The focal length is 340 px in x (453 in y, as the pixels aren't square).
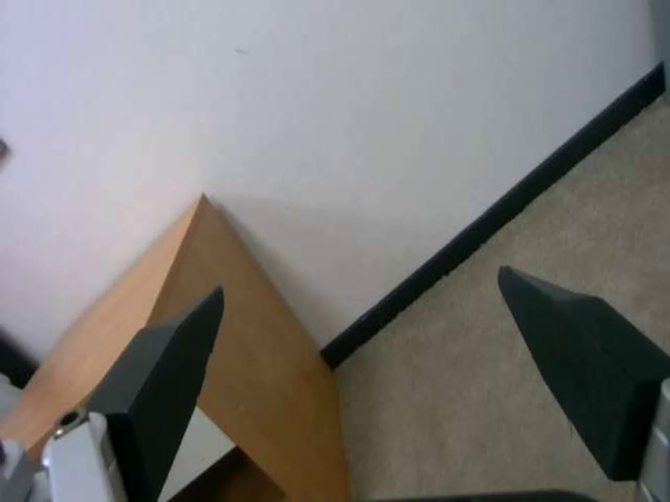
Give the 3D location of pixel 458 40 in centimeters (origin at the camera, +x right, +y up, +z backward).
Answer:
(22.6, 29.9, -62.5)

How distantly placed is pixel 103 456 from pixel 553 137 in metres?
0.86

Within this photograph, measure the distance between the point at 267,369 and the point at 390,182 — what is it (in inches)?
14.58

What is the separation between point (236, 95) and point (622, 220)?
28.78 inches

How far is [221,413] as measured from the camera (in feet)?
1.39

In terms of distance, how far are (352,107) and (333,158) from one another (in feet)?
0.27

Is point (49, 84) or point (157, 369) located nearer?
point (157, 369)

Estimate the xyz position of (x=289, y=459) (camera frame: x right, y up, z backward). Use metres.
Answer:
(-0.072, -0.232, -0.513)

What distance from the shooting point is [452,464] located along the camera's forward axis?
568 mm

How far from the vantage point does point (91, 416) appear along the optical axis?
0.228 ft

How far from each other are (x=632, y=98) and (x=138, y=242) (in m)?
1.05

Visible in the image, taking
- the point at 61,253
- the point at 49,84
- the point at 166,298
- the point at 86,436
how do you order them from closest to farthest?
the point at 86,436 < the point at 166,298 < the point at 49,84 < the point at 61,253

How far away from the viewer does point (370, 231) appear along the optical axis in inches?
29.25

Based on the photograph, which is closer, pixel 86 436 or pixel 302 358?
pixel 86 436

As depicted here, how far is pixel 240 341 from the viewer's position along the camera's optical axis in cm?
53.2

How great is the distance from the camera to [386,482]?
617 mm

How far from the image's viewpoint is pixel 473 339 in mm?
678

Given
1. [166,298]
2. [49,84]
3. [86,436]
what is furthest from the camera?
[49,84]

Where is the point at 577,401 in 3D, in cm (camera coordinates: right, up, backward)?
(6.1, -2.8, -8.6)

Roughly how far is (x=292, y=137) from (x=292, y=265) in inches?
8.29

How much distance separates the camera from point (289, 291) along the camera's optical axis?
0.77 m

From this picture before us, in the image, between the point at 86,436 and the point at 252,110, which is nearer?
the point at 86,436

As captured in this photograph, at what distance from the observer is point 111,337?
436 millimetres
